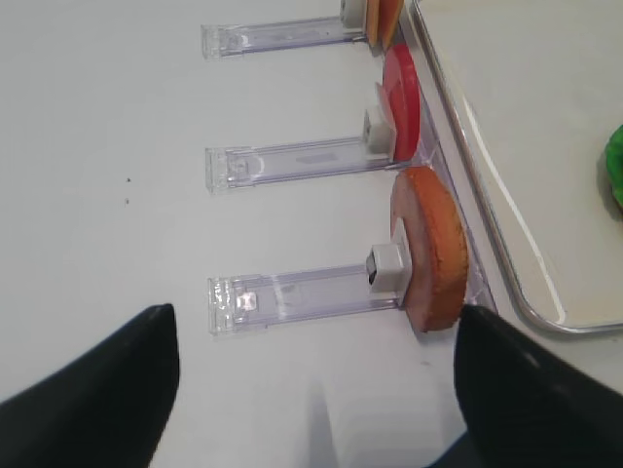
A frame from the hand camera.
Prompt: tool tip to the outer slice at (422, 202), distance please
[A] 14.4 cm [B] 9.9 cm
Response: [A] 14.4 cm

